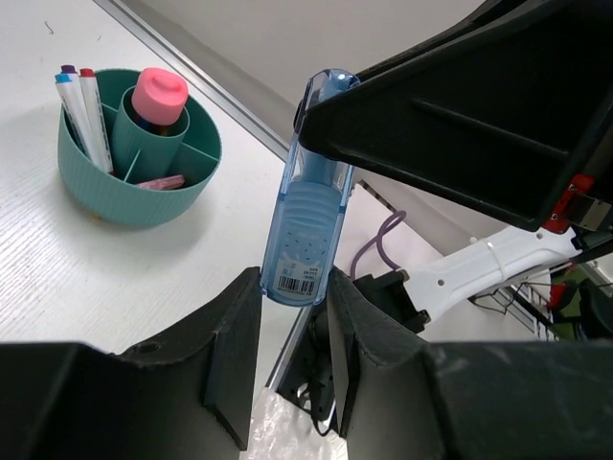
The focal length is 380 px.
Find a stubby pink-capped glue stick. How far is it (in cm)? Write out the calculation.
Position in the image: (158, 96)
Edges: (143, 127), (171, 72)
Size in the image = √((171 − 143)² + (127 − 72)²) = 62 px
True size ≈ 5.4 cm
Depth = focal length × true size ÷ size in the image = 380 × 5.4 ÷ 62 = 33.1 cm
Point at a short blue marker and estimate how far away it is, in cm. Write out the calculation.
Position in the image: (311, 220)
Edges: (282, 180), (349, 196)
Size in the image = √((349 − 282)² + (196 − 180)²) = 69 px
True size ≈ 2.5 cm
Depth = focal length × true size ÷ size in the image = 380 × 2.5 ÷ 69 = 13.8 cm
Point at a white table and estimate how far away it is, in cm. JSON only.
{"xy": [57, 278], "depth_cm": 34.6}
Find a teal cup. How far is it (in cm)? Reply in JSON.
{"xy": [115, 199], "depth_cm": 34.3}
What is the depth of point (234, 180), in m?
0.519
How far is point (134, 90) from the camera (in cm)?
32.0
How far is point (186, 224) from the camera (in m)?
0.447
